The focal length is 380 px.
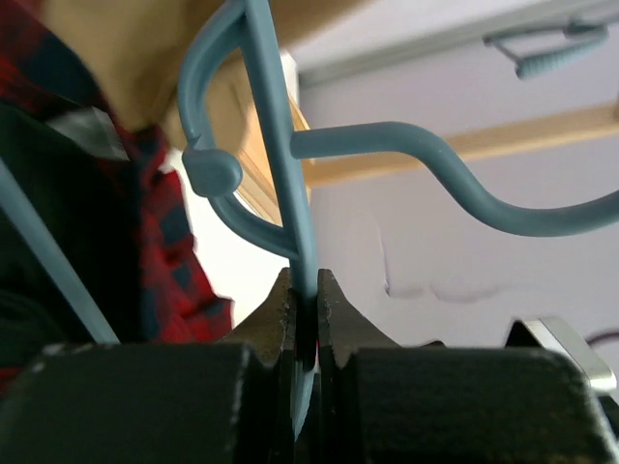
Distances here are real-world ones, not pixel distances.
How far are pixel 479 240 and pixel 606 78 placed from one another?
0.395m

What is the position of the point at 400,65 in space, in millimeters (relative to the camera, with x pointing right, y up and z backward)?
(222, 389, -892)

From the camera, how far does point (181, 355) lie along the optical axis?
3.5 cm

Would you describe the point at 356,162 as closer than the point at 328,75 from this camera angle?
Yes

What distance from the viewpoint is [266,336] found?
86 millimetres

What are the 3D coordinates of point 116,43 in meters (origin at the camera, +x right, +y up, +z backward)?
(-0.168, 0.164, -0.333)

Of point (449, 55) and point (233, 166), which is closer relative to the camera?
point (233, 166)

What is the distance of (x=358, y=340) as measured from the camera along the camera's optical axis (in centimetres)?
8.2

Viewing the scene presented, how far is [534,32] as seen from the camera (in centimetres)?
76.7

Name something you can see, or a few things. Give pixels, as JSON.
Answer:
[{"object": "hanger", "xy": [276, 164]}, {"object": "skirt", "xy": [160, 242]}]

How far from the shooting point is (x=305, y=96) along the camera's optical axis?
3.200ft

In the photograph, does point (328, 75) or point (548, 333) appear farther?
point (328, 75)

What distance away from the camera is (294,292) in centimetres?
11.6

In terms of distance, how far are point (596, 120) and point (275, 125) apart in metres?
0.641

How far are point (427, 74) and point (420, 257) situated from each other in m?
0.421

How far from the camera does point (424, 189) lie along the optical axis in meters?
0.819

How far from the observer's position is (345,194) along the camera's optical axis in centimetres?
88.2

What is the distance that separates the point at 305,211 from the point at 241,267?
49.9 cm
